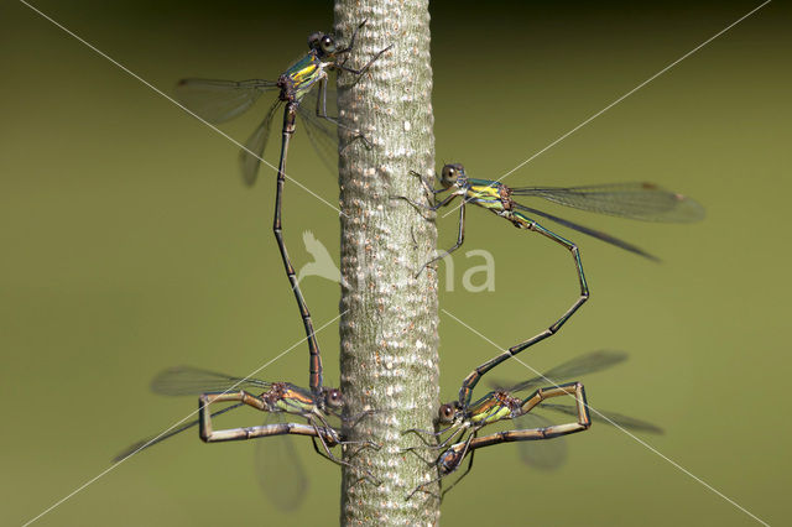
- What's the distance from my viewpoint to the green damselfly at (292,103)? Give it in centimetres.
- ~12.2cm
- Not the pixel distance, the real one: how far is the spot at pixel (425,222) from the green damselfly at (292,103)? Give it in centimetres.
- ~2.4cm
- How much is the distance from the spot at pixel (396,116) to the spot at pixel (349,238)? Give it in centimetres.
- ~1.3cm
